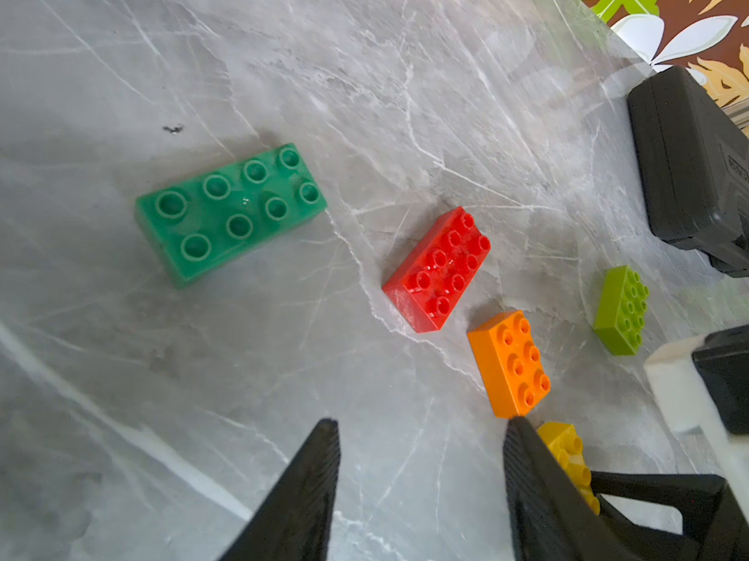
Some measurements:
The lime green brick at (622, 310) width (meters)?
Roughly 0.041 meters.
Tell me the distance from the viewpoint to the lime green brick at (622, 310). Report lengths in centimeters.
It's roughly 30.2 centimeters from the lens.
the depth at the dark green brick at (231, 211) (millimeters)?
Its depth is about 147 millimeters.
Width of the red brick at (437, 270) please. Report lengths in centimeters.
It measures about 3.5 centimeters.
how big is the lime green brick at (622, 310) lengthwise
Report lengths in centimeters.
About 7.1 centimeters, I think.
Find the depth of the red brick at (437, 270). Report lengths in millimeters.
It's about 198 millimeters away.
